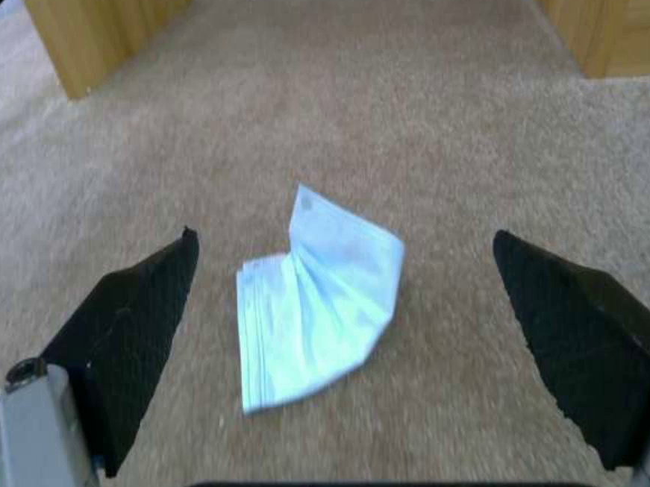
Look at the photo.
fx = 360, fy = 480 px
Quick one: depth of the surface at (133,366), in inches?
3.2 inches

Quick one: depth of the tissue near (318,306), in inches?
9.8 inches

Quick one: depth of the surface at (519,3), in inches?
22.8 inches

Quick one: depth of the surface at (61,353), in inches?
2.8 inches

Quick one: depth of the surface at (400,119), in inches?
16.2 inches

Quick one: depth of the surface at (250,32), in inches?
25.5 inches

